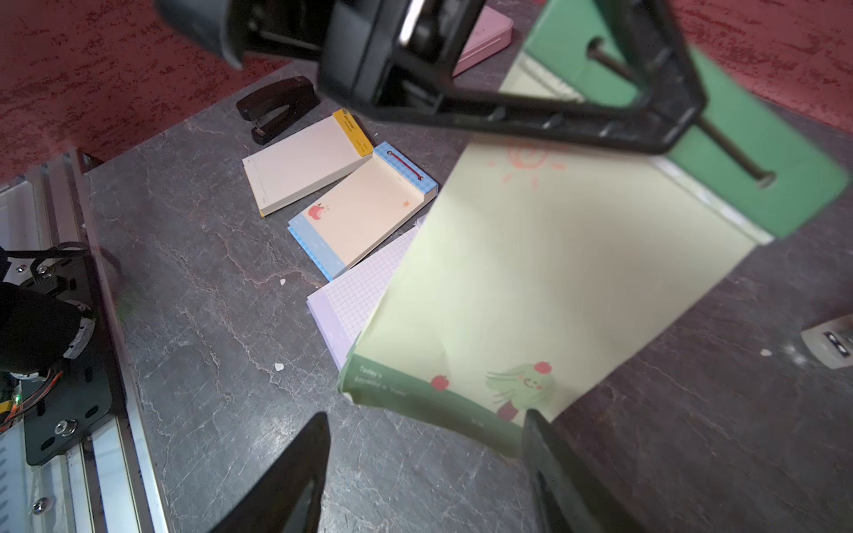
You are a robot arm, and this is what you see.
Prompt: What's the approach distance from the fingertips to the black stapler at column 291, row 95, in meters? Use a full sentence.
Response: The remaining forward travel before the fingers are even with the black stapler at column 291, row 95 is 0.39 meters.

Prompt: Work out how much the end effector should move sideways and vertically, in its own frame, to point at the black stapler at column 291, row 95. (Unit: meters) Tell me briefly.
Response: The gripper should go 0.18 meters left and 0.09 meters up.

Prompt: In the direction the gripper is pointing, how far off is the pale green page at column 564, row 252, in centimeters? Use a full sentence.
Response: The forward offset of the pale green page at column 564, row 252 from the gripper's fingertips along the gripper's axis is 3 centimeters.

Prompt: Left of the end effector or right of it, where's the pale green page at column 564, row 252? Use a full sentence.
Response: Relative to my fingers, the pale green page at column 564, row 252 is on my right.

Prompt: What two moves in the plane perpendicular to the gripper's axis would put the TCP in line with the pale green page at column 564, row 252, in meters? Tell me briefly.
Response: Shift 0.05 meters right and 0.05 meters up.

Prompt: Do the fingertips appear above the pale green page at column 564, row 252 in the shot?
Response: No.

